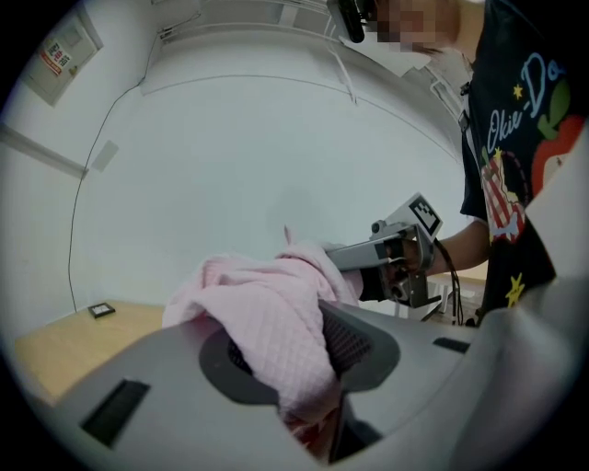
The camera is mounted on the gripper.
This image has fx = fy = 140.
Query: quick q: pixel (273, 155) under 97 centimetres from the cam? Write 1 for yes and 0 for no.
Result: 1
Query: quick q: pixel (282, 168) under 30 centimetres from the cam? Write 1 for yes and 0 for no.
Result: 0
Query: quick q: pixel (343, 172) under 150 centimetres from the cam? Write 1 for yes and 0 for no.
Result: 1
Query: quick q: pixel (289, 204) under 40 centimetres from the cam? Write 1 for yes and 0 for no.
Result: 0
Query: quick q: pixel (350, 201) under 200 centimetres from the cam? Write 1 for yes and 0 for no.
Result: 1
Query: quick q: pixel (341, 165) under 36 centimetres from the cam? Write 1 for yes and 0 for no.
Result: 0
